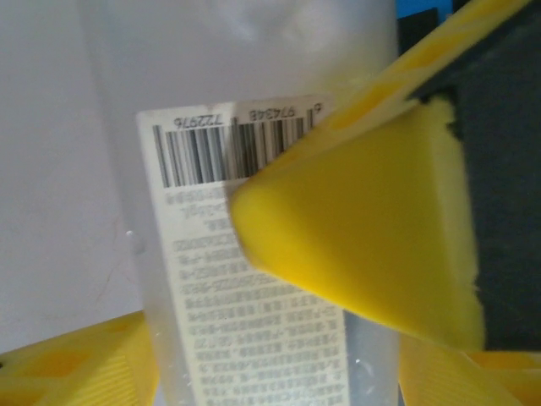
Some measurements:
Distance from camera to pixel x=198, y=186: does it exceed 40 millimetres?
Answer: yes
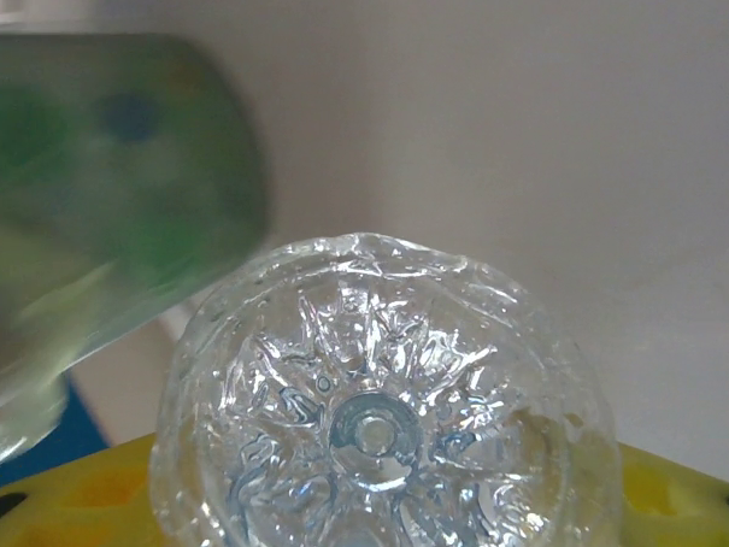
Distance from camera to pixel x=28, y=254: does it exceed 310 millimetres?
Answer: no
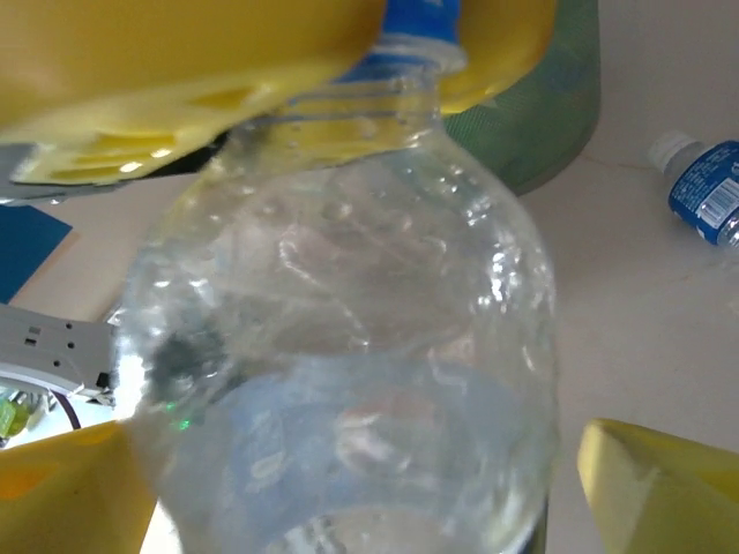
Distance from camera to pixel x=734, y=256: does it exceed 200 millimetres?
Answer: yes
